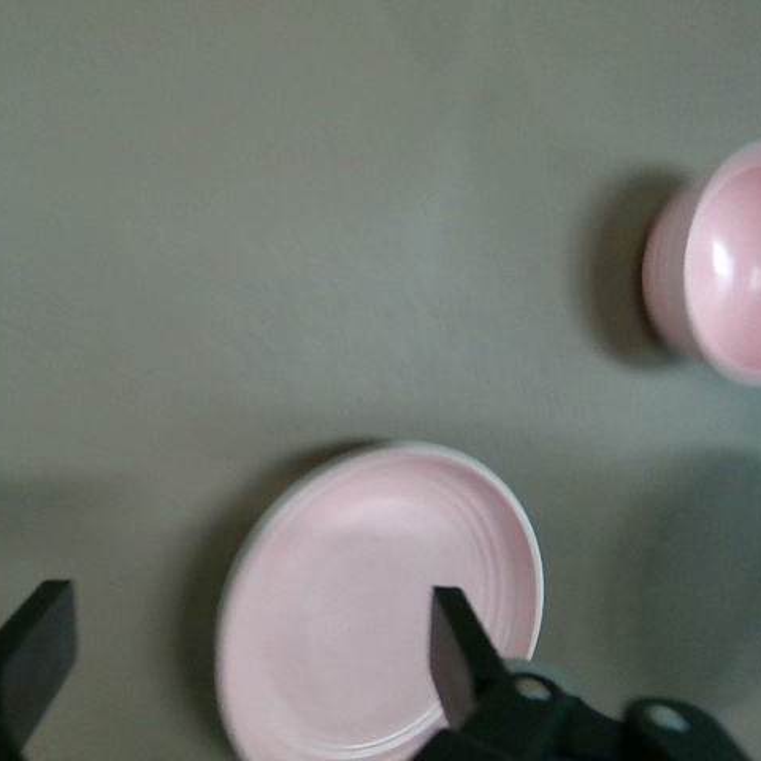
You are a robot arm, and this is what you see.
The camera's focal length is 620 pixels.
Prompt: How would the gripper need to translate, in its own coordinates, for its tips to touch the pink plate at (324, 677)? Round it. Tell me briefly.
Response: Should be 3 centimeters right, 11 centimeters down and 16 centimeters forward.

